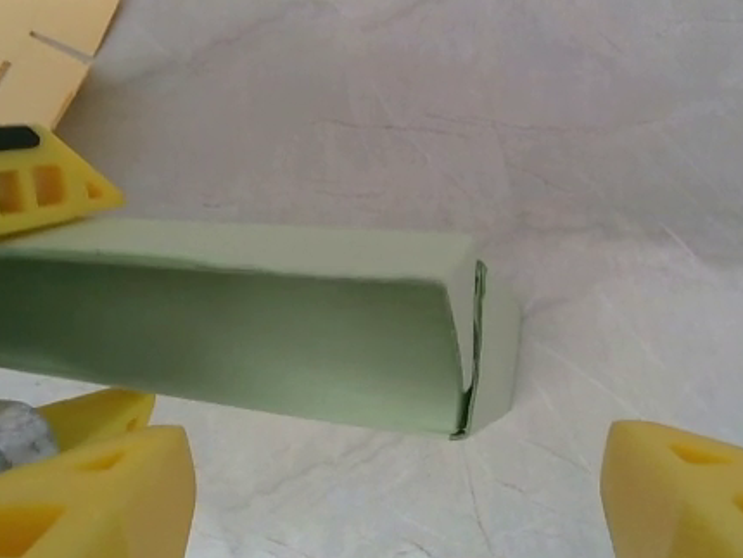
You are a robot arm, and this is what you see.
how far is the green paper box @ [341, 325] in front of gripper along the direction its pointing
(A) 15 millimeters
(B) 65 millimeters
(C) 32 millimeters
B
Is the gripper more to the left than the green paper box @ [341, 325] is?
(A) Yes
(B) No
B
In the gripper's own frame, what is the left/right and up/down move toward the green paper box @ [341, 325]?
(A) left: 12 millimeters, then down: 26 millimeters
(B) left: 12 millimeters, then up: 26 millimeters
A
